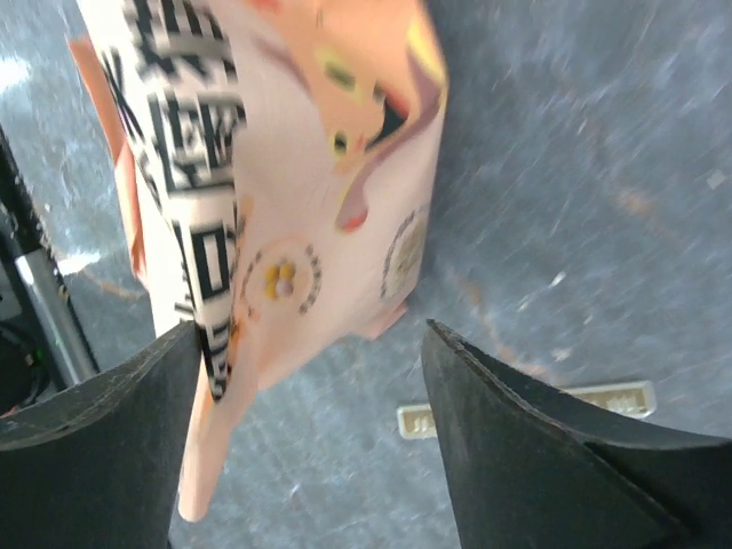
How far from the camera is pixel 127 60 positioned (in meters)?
0.118

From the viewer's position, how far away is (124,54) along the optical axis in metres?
0.117

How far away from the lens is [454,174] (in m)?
0.288

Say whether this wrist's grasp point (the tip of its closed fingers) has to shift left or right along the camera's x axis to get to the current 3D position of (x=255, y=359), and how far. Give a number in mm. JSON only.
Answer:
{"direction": "left", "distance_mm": 26}

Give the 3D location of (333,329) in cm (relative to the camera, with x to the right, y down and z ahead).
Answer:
(-1.5, 2.5, 22.6)

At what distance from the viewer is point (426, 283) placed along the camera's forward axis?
308 mm

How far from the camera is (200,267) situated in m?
0.136

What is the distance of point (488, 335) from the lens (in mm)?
314

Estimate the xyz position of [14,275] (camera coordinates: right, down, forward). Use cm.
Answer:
(-25.6, 0.0, 33.3)

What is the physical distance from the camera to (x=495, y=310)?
1.014 ft

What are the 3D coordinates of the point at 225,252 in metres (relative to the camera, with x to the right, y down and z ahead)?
(-0.041, -0.007, 0.141)

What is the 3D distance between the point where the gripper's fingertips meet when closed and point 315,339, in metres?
0.071

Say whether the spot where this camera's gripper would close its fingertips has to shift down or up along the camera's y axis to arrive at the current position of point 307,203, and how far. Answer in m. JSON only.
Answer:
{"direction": "up", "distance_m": 0.043}

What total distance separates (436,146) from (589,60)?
0.104m

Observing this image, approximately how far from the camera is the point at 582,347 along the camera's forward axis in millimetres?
311

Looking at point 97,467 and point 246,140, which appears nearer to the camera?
point 97,467

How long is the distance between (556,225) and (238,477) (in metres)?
0.285

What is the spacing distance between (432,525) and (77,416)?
0.340 meters

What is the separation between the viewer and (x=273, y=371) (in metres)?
0.206

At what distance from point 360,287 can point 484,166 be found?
0.114 meters

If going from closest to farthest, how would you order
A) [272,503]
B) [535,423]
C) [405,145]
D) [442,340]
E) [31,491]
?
1. [31,491]
2. [535,423]
3. [442,340]
4. [405,145]
5. [272,503]

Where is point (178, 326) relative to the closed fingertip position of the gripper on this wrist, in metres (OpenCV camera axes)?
(-0.035, -0.003, -0.016)

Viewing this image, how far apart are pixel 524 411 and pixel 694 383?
0.931 feet

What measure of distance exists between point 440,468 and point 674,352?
161 millimetres

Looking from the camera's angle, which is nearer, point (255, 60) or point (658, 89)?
point (255, 60)

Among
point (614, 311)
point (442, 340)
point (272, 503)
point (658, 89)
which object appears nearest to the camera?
point (442, 340)

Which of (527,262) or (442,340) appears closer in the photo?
(442,340)
